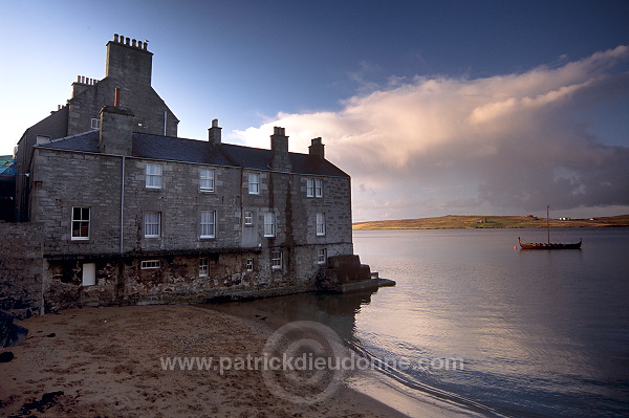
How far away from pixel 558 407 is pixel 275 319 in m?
13.6

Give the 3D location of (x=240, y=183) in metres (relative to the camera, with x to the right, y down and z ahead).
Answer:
(-5.38, -1.83, 25.28)

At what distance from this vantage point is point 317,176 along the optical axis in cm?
2991

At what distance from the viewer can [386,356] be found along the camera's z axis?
1552 cm

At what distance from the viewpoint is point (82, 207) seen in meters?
19.0

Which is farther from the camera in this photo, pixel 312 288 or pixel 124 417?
pixel 312 288

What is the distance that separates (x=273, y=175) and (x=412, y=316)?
47.6 ft

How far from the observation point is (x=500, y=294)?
106 ft

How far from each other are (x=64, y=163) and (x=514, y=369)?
23.7 meters

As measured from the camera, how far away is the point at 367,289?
1251 inches

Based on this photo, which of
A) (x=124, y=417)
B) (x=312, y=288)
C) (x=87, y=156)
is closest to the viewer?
(x=124, y=417)

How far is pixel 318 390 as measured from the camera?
10930 mm

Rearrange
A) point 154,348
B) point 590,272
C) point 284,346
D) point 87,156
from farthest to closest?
point 590,272 → point 87,156 → point 284,346 → point 154,348

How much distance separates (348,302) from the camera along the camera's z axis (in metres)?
26.6

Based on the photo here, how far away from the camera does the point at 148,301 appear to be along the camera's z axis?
20594mm

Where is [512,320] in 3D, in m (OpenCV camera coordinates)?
(12.97, 7.29, 22.78)

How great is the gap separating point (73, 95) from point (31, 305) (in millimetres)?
20084

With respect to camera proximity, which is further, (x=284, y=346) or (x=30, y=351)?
(x=284, y=346)

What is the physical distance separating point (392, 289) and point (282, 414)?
2652cm

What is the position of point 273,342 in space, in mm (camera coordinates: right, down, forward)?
(-1869, 6008, 15664)

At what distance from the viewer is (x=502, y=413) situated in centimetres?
1091

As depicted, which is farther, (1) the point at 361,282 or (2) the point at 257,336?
(1) the point at 361,282

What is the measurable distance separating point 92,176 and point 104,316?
7714 millimetres
